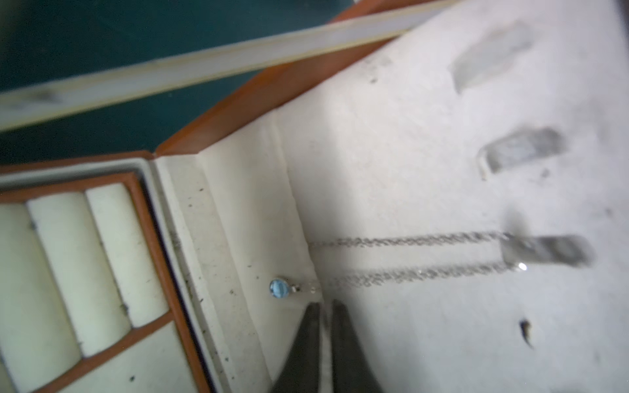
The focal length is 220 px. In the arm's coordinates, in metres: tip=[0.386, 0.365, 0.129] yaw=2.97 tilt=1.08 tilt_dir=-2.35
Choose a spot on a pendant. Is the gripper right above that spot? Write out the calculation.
Pendant: at (279, 287)
Going straight down, the gripper lands at: (322, 316)
Gap right in the image: about -0.010 m
Gap up in the image: about 0.010 m
Image right, in the arm's axes = (cos(yaw), sin(yaw)) = (cos(2.97), sin(2.97)) = (-0.985, 0.171)
Image up, in the arm's axes = (-sin(yaw), cos(yaw)) = (-0.171, -0.985)
Move = gap right * image right + gap up * image up = -0.010 * (-0.985, 0.171) + 0.010 * (-0.171, -0.985) = (0.008, -0.012) m
Goal = tip + move = (0.386, 0.365) + (0.008, -0.012) = (0.394, 0.353) m
Length of the move = sqrt(0.008^2 + (-0.012)^2) = 0.014 m
Lined up (within 0.02 m)? 0.014 < 0.02, so yes
